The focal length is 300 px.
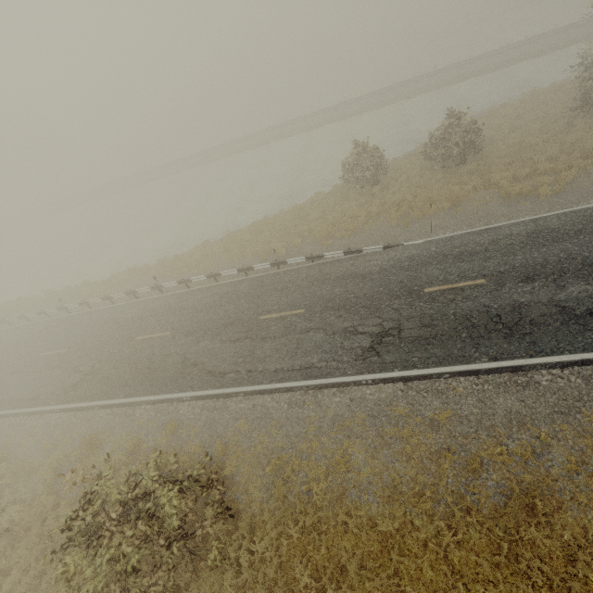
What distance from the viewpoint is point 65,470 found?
11.8 m

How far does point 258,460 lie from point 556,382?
365 inches

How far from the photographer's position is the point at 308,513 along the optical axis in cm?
832

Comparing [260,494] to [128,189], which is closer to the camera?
[260,494]

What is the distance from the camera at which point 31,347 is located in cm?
1912

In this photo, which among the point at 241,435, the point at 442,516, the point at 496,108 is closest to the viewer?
the point at 442,516

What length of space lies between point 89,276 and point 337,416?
2680 centimetres

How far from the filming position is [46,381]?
1605 cm

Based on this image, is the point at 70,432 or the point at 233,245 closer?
the point at 70,432

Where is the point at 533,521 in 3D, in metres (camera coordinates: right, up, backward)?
(5.38, -5.10, -6.73)

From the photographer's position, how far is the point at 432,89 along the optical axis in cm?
3309

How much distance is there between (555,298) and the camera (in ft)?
33.2

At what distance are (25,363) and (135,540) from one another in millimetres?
17450

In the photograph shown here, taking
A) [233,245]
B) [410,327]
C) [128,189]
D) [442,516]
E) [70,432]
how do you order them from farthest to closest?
[128,189]
[233,245]
[70,432]
[410,327]
[442,516]

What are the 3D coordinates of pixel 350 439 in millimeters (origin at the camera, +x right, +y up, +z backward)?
(1682, -4443, -9203)

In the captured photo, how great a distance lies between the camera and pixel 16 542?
10.5 meters

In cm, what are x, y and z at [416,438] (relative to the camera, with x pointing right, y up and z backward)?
(351, -416, -868)

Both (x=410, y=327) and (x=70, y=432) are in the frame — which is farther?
(x=70, y=432)

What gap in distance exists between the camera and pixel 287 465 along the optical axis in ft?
30.5
